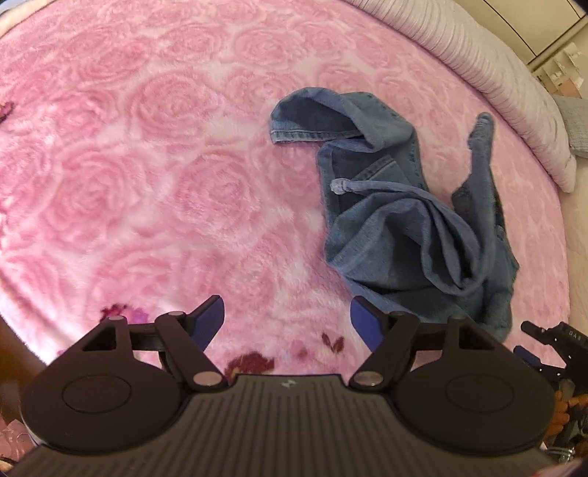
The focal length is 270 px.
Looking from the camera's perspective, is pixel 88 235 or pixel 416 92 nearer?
pixel 88 235

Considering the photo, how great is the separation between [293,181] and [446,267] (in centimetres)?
18.3

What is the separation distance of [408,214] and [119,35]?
1.562 ft

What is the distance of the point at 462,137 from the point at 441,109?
70mm

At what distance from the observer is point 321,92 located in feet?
0.89

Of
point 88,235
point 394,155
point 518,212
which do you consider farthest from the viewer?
point 518,212

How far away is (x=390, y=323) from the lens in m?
0.10

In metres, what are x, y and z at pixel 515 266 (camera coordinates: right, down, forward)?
(0.385, 0.047, 0.364)

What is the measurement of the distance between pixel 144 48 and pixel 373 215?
0.38 meters

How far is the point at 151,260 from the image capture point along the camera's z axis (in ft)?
0.76

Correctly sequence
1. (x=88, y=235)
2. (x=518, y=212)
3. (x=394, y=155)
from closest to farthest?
(x=88, y=235) < (x=394, y=155) < (x=518, y=212)

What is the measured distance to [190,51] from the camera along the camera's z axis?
302 millimetres

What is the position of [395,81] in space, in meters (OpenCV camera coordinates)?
(0.187, -0.291, 0.427)

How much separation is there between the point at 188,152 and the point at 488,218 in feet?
1.03

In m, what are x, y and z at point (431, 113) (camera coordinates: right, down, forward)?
(0.259, -0.236, 0.437)

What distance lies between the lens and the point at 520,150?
0.63m

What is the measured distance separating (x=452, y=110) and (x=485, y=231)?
0.40 metres

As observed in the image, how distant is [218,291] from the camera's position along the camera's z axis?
9.68 inches

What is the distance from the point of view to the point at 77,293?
20.2 centimetres

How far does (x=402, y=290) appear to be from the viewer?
10.47 inches

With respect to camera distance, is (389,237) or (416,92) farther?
(416,92)

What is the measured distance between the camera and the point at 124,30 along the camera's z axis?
0.28 metres
